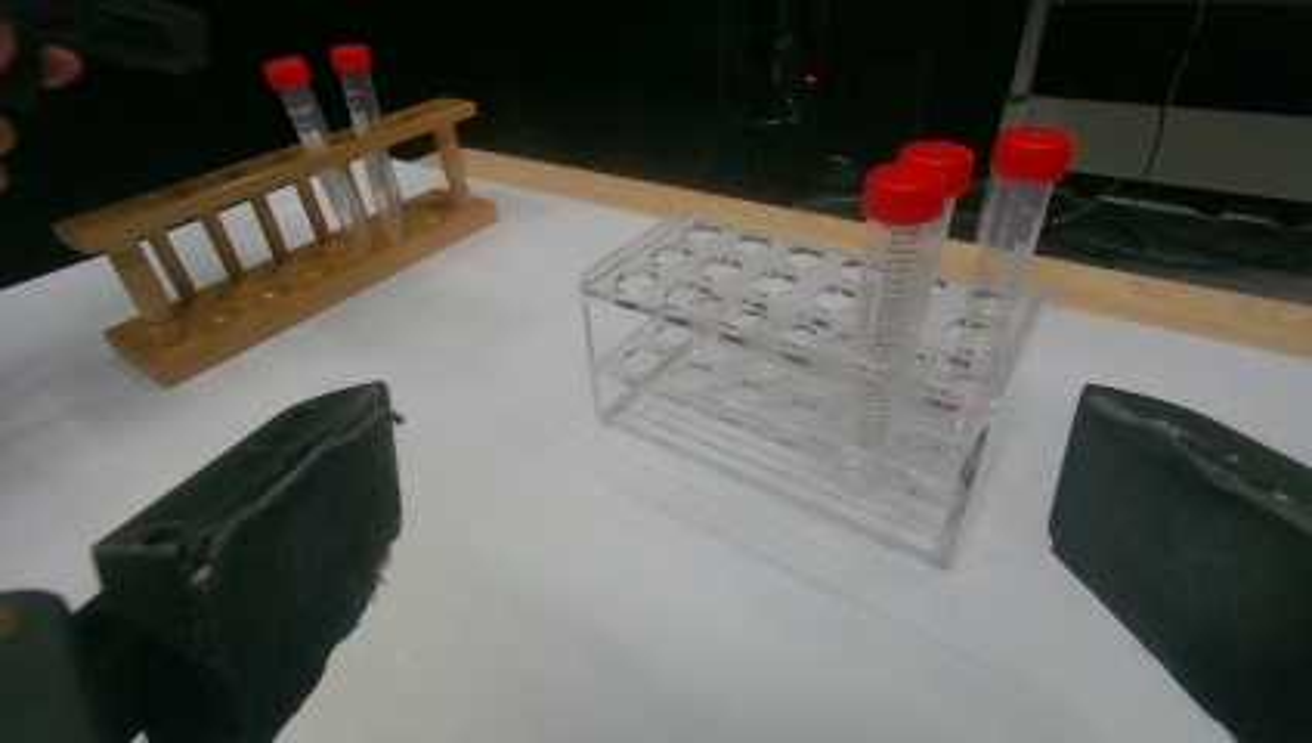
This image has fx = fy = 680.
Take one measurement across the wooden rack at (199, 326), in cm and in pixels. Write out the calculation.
True span ≈ 21.5 cm
Opposite edges: (131, 298), (465, 187)
Apparent span = √((465 - 131)² + (298 - 187)²) = 352 px
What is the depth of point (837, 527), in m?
0.247
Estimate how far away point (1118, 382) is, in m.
0.301
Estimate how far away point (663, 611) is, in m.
0.223
